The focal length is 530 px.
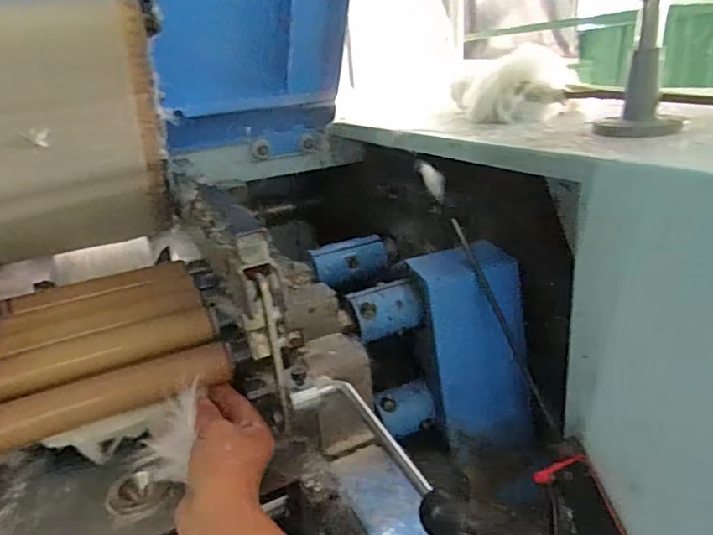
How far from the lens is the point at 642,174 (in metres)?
0.361

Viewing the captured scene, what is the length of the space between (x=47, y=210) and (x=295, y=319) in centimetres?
28.2

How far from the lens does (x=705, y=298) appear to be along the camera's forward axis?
346 millimetres

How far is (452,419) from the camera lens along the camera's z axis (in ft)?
1.842

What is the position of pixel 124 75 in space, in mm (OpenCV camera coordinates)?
(-180, -149, 412)

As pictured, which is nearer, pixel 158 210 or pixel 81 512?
pixel 81 512

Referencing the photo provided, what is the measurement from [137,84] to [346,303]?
0.876 ft

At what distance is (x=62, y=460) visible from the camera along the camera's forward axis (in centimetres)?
47.8

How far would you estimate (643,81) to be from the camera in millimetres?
462

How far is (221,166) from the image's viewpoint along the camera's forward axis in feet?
2.470

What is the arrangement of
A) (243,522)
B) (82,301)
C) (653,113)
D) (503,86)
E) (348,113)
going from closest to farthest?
1. (243,522)
2. (653,113)
3. (82,301)
4. (503,86)
5. (348,113)

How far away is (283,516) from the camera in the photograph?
0.463 m

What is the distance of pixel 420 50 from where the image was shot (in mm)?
1150

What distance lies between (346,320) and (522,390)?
201 mm

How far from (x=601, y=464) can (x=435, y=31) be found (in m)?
0.947

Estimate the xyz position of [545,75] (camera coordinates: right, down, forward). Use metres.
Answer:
(0.218, -0.221, 0.612)

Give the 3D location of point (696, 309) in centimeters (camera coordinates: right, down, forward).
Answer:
(22.6, 2.8, 35.3)

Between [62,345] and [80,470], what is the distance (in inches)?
4.49

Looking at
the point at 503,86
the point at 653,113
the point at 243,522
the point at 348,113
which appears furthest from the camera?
the point at 348,113

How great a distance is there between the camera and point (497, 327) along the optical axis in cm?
55.2

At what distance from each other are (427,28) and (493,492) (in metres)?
0.941

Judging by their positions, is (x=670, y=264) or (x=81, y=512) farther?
(x=81, y=512)

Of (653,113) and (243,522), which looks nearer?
(243,522)
